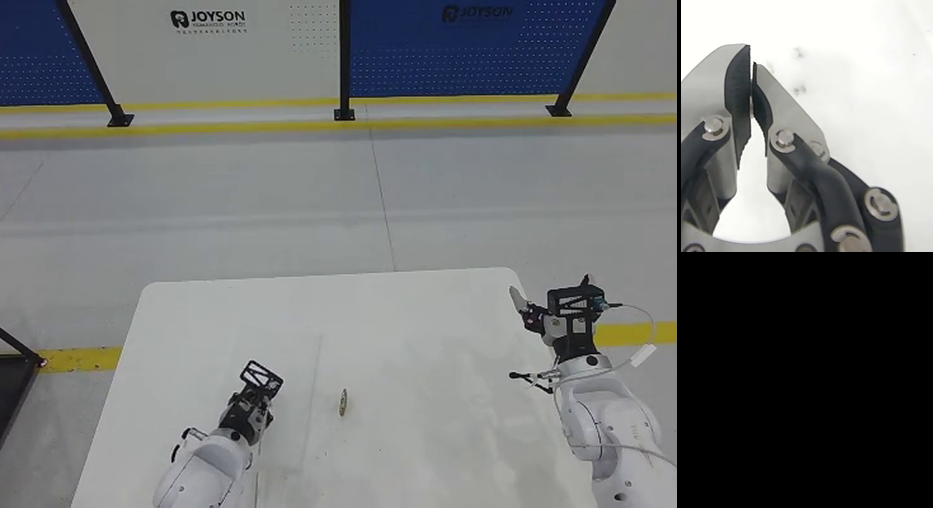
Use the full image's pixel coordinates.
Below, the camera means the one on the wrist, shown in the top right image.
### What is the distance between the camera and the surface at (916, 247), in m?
0.191 meters.

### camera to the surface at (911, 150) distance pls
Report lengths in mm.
186 millimeters.

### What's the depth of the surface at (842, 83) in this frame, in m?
0.190 meters.

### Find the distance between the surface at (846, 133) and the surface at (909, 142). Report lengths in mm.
38 millimeters.

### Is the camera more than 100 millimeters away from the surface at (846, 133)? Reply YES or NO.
YES.

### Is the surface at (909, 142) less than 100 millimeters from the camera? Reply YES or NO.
NO.

